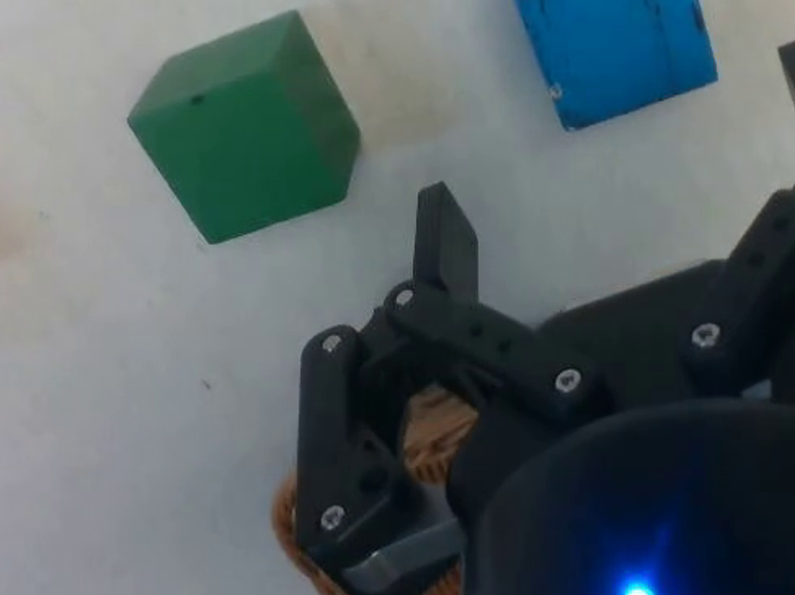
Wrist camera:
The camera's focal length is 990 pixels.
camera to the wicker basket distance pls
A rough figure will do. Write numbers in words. three hundred sixty-two millimetres
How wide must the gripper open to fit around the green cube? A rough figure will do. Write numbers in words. sixty-six millimetres
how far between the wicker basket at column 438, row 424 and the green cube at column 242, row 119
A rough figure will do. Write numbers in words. one hundred thirty-one millimetres
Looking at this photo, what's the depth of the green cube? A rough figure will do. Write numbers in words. three hundred one millimetres
